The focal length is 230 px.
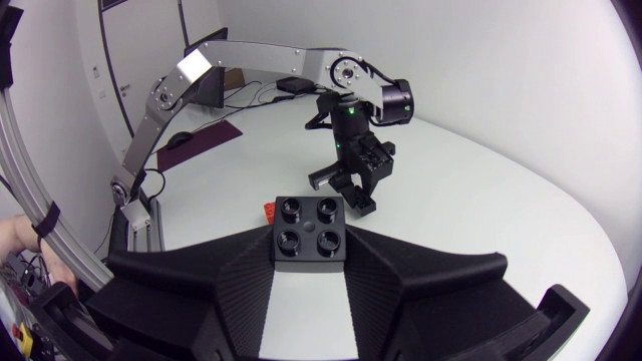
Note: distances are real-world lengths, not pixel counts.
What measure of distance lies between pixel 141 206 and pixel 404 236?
0.546 m

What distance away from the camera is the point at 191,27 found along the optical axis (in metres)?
1.955

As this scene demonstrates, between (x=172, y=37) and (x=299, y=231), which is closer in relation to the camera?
(x=299, y=231)

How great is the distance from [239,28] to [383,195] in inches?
77.54

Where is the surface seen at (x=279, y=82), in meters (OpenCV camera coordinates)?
(-0.190, -0.496, 1.242)

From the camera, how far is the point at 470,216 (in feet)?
1.224

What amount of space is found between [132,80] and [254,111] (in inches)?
88.74

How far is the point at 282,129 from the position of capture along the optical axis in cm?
79.8

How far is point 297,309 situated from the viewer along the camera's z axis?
0.940 ft

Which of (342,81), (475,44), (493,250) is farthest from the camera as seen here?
(475,44)

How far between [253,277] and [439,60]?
76.9cm

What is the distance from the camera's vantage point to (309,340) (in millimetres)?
244

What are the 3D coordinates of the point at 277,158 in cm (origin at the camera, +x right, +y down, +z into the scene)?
(-9.9, -2.8, 63.9)

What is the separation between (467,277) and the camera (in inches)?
1.47

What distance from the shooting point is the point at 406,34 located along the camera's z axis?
2.070 feet

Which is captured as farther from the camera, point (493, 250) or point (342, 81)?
point (493, 250)

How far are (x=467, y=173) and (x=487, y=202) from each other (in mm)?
104

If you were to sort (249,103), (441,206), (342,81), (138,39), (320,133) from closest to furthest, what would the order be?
(342,81)
(441,206)
(320,133)
(249,103)
(138,39)

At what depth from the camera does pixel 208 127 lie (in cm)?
94.1

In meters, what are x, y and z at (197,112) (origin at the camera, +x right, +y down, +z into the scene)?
(-0.672, -0.327, 1.184)

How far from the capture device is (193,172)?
63.5 centimetres

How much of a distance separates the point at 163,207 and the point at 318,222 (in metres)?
0.584

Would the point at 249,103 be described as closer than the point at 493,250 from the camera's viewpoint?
No
